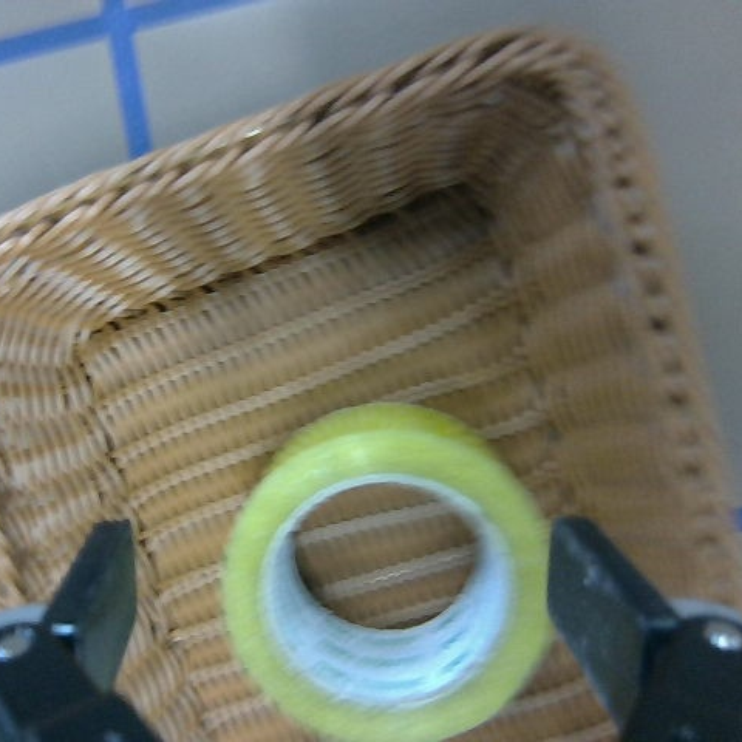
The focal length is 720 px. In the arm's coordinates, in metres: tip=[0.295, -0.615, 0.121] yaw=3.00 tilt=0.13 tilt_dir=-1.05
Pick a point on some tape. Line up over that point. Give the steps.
Tape: pixel (425, 680)
Where the gripper would land: (348, 460)
Gap right in the image ≈ 0.026 m
Gap up in the image ≈ -0.081 m
Image right, in the arm's axes = (cos(yaw), sin(yaw)) = (cos(3.00), sin(3.00)) = (-0.990, 0.141)
Image up, in the arm's axes = (-sin(yaw), cos(yaw)) = (-0.141, -0.990)
Move = gap right × image right + gap up × image up = 0.026 × (-0.990, 0.141) + (-0.081) × (-0.141, -0.990) = (-0.014, 0.084) m
Target = tip + move = (0.295, -0.615) + (-0.014, 0.084) = (0.281, -0.531) m
Length of the move = √((-0.014)² + 0.084²) = 0.085 m
Lined up before the move (within 0.02 m)? 0.085 ≥ 0.02, so no
